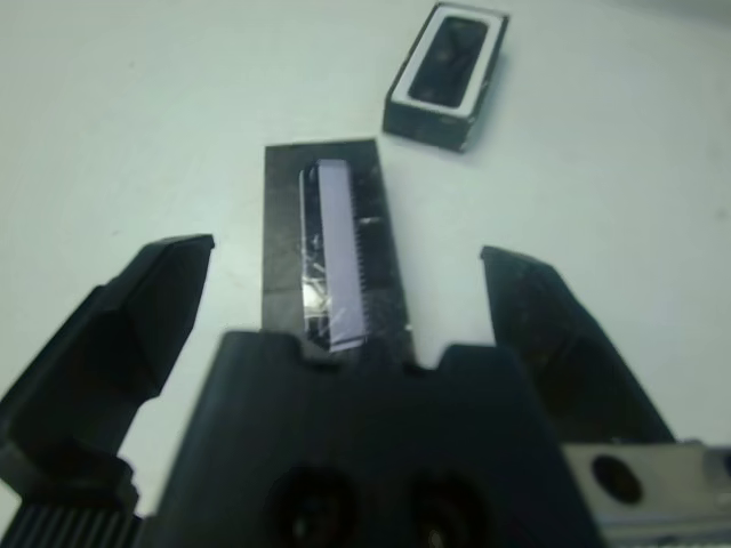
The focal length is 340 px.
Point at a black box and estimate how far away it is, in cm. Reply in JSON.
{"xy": [435, 97], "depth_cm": 18.9}
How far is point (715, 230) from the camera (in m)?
0.167
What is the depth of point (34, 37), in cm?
26.3
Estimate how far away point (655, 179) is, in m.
0.183
